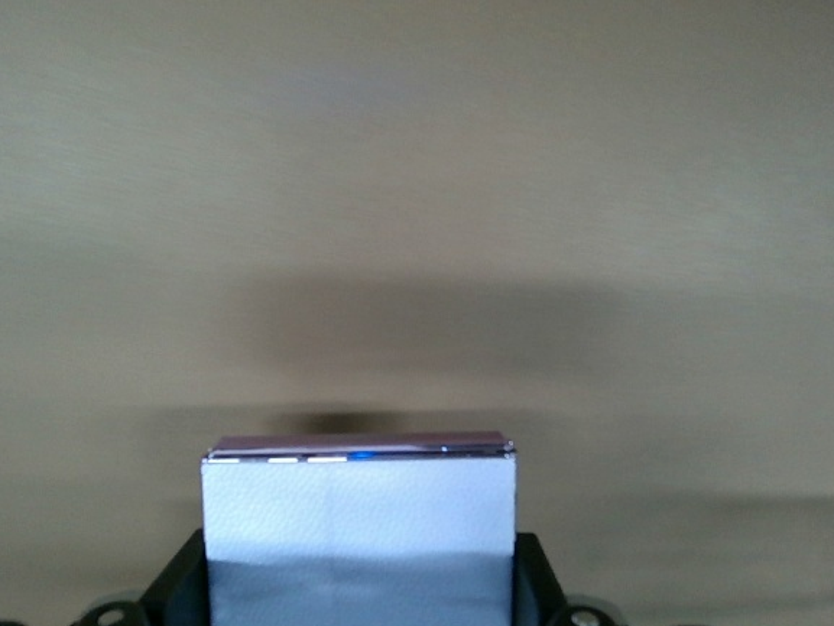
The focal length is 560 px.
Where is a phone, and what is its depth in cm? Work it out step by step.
Pixel: (362, 550)
Edge pixels: (208, 563), (510, 563)
Span in the image = 510 - 208 = 302 px
Real span ≈ 7.2 cm
Distance from the camera = focal length * real span / span in the image = 560 * 7.2 / 302 = 13.4 cm
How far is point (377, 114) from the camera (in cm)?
17.1
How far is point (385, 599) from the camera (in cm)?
13.4
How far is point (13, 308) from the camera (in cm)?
16.7
